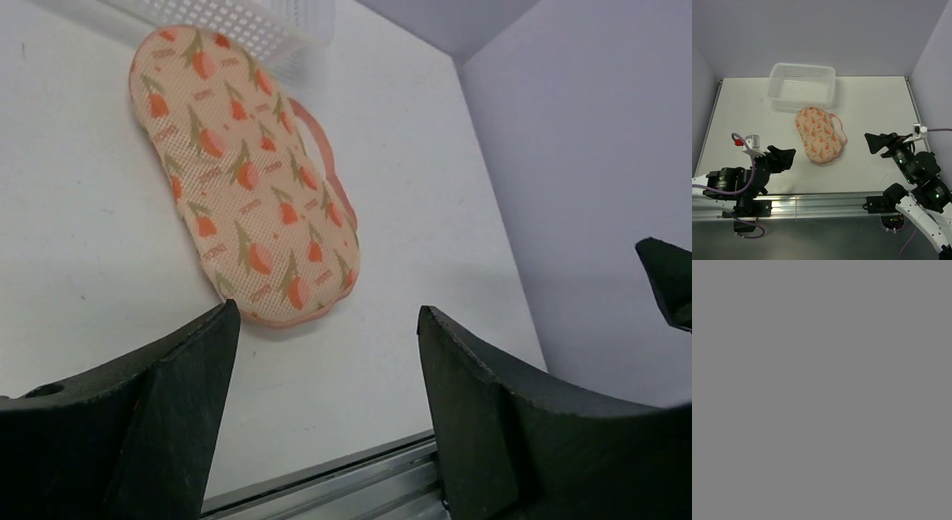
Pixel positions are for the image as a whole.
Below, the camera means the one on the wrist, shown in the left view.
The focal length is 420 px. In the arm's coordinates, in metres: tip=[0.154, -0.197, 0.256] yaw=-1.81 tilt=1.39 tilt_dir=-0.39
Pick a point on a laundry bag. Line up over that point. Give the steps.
Laundry bag: pixel (239, 175)
Spot straight below the gripper: (127, 392)
Error right in the picture ≈ 0.042 m
Error up in the picture ≈ 0.196 m
Picture right, in the arm's axes = (cos(yaw), sin(yaw)) = (cos(-1.81), sin(-1.81)) = (-0.237, -0.972)
Picture up, in the arm's axes = (-sin(yaw), cos(yaw)) = (0.972, -0.237)
Move = error right · picture right + error up · picture up = 0.042 · (-0.237, -0.972) + 0.196 · (0.972, -0.237) = (0.181, -0.087) m
Target = tip + move = (0.154, -0.197) + (0.181, -0.087) = (0.335, -0.284) m
Length of the move = √(0.181² + (-0.087)²) = 0.201 m
Already lined up (within 0.02 m)? 0.201 ≥ 0.02, so no
